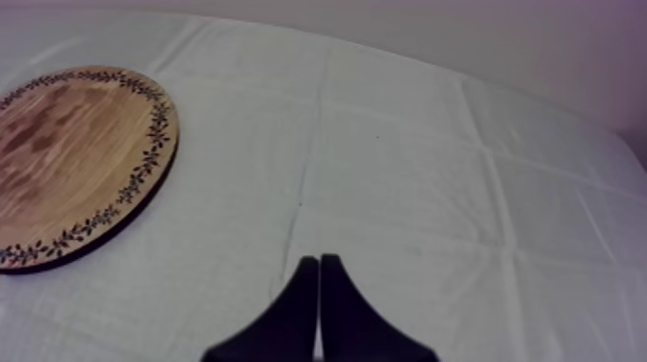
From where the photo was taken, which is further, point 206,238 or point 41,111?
point 41,111

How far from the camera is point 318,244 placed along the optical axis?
31.7 centimetres

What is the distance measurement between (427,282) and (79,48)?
56.9 cm

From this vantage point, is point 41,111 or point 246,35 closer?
point 41,111

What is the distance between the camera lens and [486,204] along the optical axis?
403 millimetres

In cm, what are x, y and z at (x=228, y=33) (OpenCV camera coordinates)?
(-16.7, -23.7, 54.4)

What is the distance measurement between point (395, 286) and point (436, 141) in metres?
0.223

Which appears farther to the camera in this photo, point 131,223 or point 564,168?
point 564,168

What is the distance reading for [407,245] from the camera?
0.338m

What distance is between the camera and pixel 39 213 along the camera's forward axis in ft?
0.848

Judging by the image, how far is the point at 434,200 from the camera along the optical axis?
0.387m

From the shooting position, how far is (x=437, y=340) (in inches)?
10.86

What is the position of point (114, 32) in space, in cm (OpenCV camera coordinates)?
(-35.4, -24.2, 49.1)

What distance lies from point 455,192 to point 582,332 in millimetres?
215

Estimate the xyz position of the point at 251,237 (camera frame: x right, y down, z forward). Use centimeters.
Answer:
(-6.9, 4.6, 30.4)

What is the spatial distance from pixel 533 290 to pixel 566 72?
47.2cm

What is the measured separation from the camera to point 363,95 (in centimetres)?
49.4

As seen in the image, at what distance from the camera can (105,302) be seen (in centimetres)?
23.2

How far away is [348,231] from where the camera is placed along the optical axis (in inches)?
13.17

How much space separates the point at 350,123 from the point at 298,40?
208 mm

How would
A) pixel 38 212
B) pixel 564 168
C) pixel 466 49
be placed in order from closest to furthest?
pixel 38 212, pixel 564 168, pixel 466 49

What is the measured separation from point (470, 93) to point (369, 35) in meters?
0.194

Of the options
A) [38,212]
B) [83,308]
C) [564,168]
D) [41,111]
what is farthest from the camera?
[564,168]
